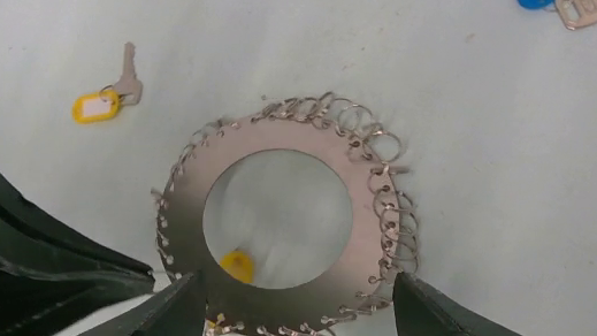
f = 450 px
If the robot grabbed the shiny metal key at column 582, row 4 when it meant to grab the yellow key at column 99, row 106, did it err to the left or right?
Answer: Right.
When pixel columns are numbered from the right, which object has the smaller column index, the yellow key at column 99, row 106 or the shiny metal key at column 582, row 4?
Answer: The shiny metal key.
